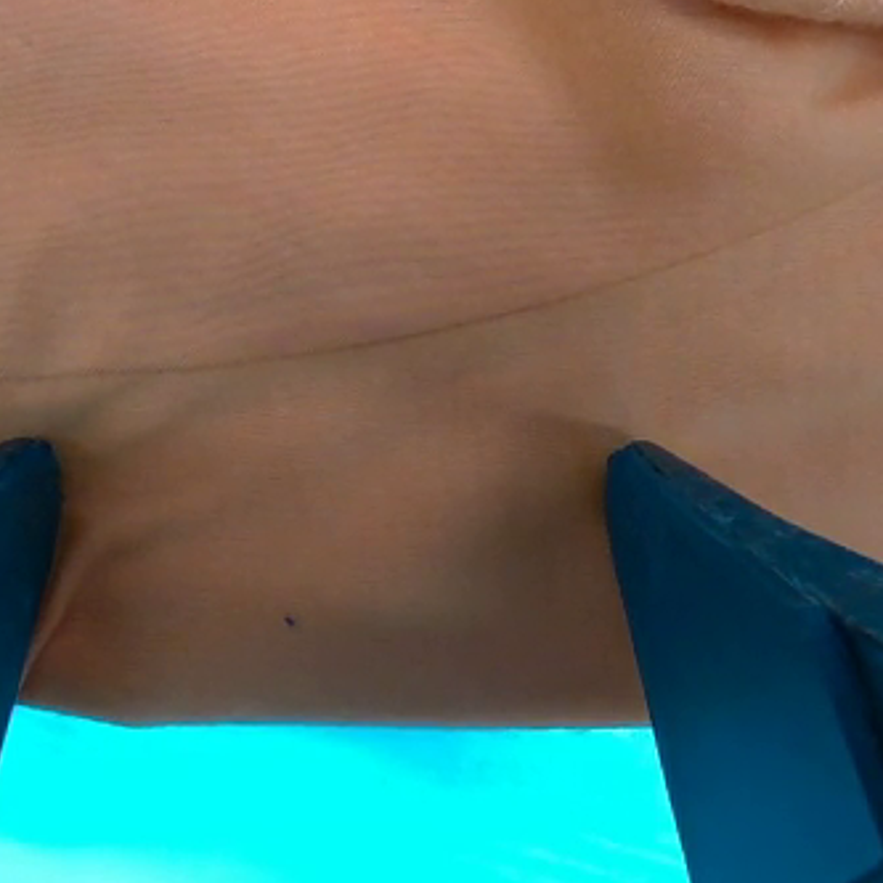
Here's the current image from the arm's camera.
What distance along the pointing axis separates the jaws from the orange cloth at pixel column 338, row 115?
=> Roughly 2.9 cm.
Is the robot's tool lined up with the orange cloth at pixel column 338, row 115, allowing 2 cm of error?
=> No.
